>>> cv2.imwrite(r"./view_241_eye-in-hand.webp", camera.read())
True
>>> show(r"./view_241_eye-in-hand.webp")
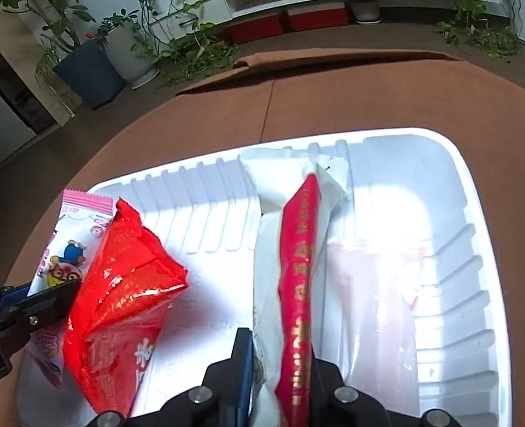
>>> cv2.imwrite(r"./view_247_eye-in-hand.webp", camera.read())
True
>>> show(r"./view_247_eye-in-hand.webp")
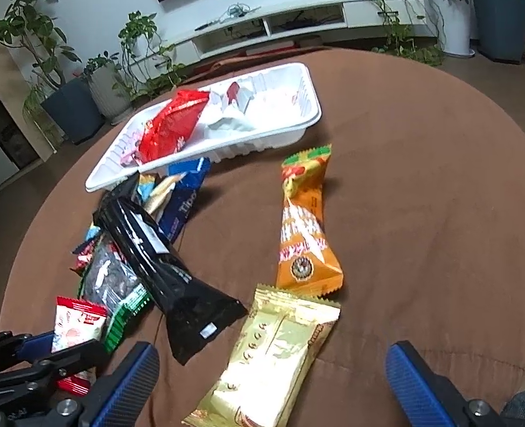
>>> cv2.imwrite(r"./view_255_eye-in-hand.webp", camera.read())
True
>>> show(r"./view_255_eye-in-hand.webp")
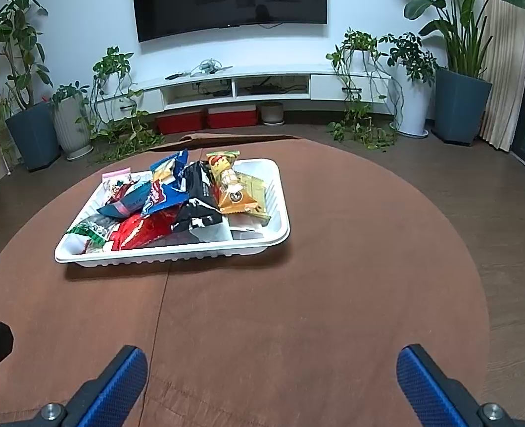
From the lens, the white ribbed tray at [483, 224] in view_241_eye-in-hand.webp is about 10.7 cm away.
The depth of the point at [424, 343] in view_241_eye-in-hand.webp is 11.1 cm.
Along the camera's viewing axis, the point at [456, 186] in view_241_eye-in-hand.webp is 12.6 cm out.
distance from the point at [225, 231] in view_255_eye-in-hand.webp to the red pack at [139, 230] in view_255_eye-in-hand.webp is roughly 10.6 cm
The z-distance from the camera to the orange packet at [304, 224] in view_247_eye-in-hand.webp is 18.3 cm.
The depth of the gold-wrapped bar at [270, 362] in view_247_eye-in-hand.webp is 13.5 cm.
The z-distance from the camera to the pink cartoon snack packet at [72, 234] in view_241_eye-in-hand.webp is 16.0 cm.
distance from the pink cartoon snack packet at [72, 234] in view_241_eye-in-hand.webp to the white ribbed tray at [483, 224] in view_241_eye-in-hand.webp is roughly 21.9 cm
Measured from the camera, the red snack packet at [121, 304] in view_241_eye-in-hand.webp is 12.9 cm away.
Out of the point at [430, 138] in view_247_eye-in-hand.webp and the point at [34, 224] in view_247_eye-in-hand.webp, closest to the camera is the point at [430, 138] in view_247_eye-in-hand.webp.
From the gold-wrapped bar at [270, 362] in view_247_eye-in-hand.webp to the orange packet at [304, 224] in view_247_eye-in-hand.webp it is 8.4 cm.
